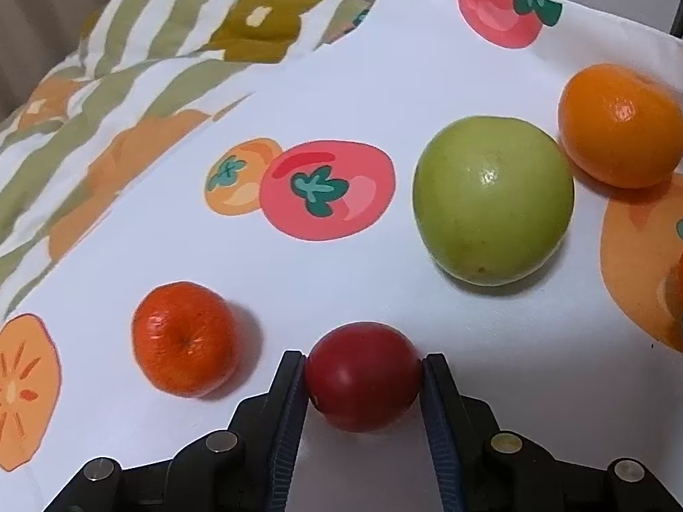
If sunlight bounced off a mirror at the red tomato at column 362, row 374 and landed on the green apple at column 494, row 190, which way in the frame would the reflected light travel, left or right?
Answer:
Right
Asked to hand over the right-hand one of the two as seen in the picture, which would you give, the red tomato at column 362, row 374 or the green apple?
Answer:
The green apple
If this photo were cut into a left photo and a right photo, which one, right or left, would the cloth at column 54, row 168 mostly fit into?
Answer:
Left
